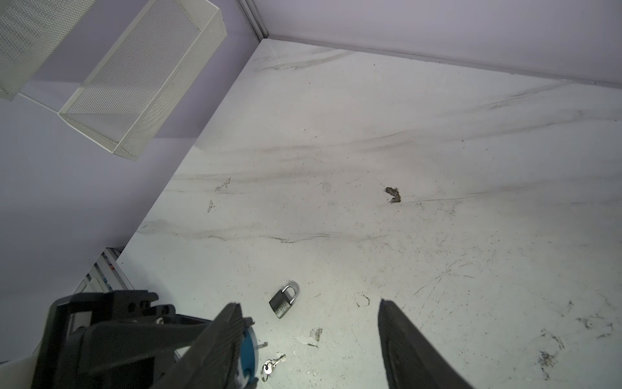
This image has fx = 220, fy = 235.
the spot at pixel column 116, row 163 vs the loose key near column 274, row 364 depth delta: 6.4 inches.
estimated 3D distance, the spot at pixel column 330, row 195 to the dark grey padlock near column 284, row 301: 7.5 inches.
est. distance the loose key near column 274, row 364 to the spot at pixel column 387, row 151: 15.3 inches.
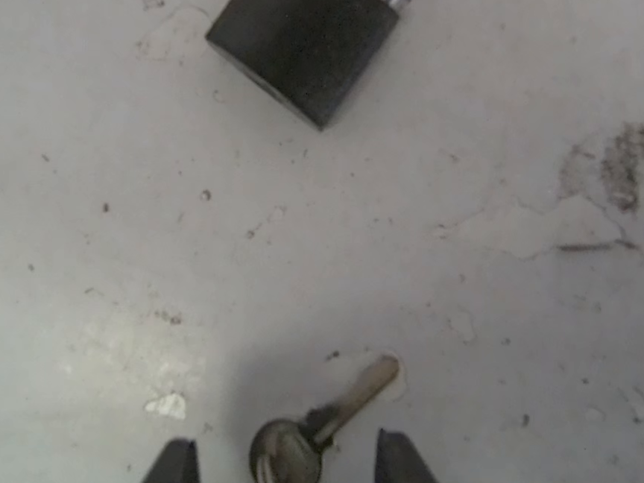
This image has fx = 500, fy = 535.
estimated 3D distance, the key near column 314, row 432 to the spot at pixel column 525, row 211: 2.6 inches.
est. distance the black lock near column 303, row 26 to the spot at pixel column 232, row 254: 2.0 inches.
